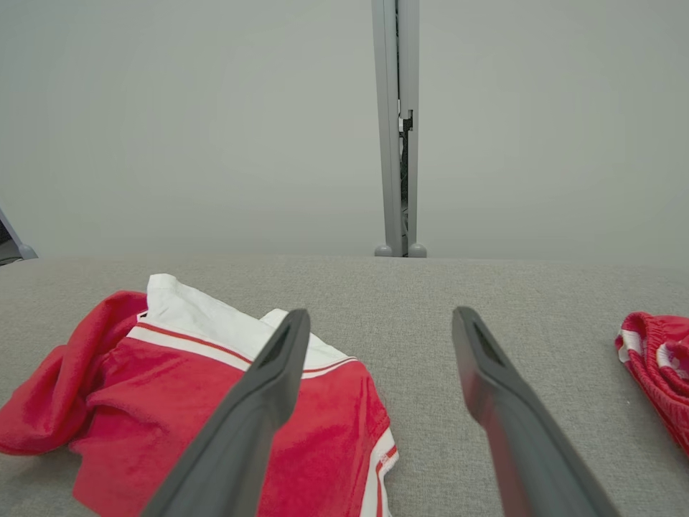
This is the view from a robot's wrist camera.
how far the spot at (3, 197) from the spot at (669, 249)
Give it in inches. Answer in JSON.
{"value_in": 59.6}
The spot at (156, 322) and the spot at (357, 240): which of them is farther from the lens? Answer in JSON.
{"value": "spot at (357, 240)"}
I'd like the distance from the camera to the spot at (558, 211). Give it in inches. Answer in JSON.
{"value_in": 25.7}
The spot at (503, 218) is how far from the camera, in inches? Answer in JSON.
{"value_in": 27.1}
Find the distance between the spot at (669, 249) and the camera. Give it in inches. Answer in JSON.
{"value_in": 24.8}
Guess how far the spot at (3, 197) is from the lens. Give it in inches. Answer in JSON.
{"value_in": 36.7}
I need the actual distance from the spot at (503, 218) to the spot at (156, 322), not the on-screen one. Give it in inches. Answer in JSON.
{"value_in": 25.0}
